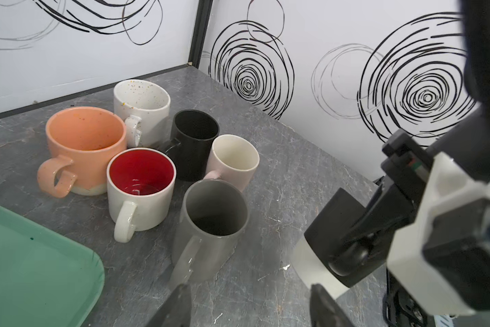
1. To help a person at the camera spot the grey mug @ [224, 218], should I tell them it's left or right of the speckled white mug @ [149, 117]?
right
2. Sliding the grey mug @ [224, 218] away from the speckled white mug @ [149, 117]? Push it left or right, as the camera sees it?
right
